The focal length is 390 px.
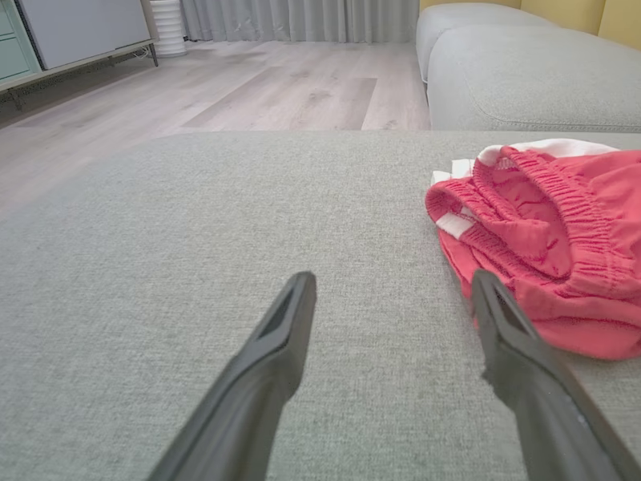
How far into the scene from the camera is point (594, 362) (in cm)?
14.8

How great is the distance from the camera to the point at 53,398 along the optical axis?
18.1cm

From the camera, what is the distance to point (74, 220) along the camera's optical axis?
31.1 cm

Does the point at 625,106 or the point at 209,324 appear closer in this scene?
the point at 209,324

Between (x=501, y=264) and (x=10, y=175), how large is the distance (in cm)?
160.4

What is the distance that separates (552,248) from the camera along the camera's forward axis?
17.3 cm

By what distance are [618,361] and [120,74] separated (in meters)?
2.92

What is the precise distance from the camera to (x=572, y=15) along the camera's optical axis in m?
1.46

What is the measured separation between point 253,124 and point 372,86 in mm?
783

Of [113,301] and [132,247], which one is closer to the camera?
[113,301]

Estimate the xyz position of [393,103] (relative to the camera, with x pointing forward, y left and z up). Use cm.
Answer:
(179.1, -33.8, 63.3)

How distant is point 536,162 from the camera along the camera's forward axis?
7.89 inches

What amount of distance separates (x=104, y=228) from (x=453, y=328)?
0.24 meters

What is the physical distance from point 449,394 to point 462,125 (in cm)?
61.6

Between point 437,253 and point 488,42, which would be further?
point 488,42

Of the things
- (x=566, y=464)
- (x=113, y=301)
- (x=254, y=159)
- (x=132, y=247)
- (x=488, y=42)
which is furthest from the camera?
(x=488, y=42)

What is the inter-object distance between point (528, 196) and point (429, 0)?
108.40 inches

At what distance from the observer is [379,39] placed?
3323 mm

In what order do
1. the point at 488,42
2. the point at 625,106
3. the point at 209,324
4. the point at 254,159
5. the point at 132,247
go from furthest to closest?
the point at 488,42 → the point at 625,106 → the point at 254,159 → the point at 132,247 → the point at 209,324

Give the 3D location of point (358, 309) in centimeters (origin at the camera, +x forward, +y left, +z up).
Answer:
(19.3, -1.9, -3.4)

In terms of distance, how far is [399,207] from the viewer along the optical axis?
26.2 centimetres

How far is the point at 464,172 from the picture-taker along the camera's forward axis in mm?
251

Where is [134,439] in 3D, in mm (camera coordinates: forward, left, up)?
(160, 71, -77)
